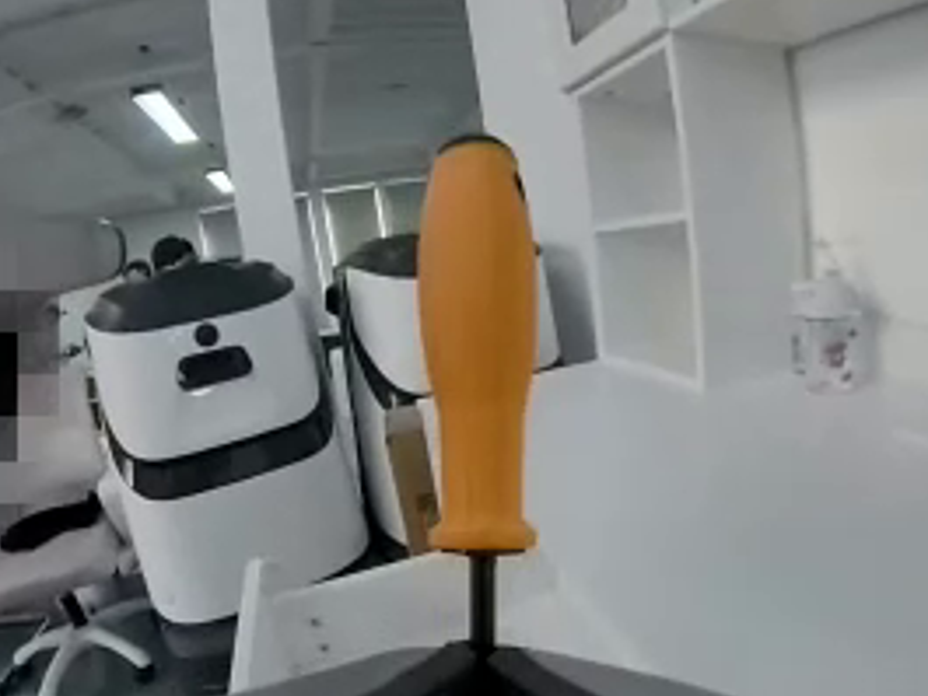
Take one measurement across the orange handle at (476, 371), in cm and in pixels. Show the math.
True size ≈ 9.1 cm
Opposite edges: (476, 138), (476, 550)
Apparent size = 550 − 138 = 412 px
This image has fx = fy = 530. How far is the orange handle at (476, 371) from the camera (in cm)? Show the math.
Depth = focal length × true size / apparent size = 530 × 9.1 / 412 = 11.7 cm
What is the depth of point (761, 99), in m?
0.647
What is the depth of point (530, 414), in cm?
73.9
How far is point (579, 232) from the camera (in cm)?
138.3
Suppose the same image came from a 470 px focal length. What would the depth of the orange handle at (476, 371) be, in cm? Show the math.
Depth = focal length × true size / apparent size = 470 × 9.1 / 412 = 10.4 cm
